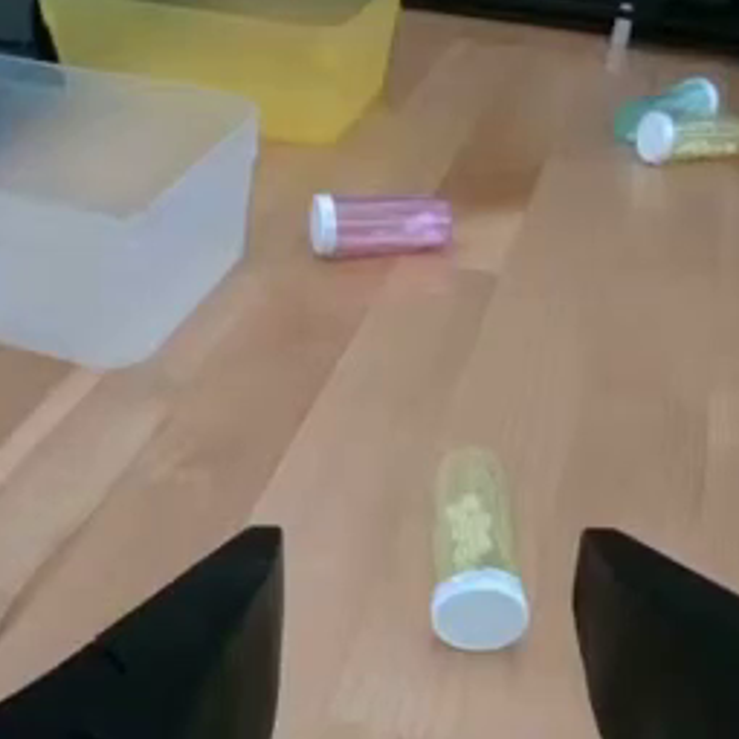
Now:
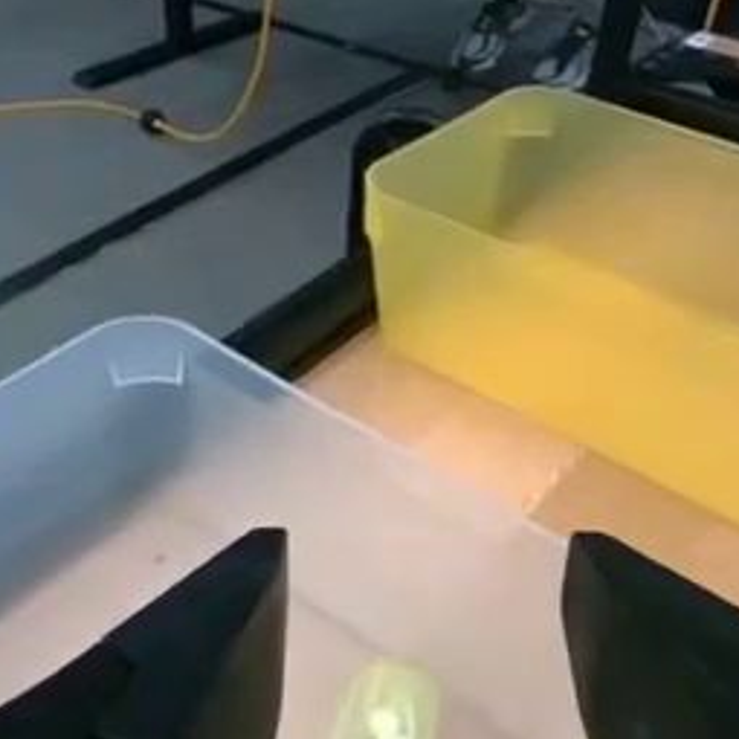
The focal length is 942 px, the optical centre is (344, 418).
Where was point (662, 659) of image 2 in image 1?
on the gripper
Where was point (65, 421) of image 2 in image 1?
out of view
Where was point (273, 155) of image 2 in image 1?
out of view
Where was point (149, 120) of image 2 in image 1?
out of view
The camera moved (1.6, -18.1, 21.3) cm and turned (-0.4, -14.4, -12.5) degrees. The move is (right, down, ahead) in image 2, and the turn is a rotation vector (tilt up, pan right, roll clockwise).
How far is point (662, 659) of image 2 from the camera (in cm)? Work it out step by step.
In image 1: it moves with the camera, so can't triangulate
Estimated depth ≈ 8.0 cm
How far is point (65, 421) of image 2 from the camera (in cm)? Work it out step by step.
In image 1: out of view, so can't triangulate
Estimated depth ≈ 25.5 cm
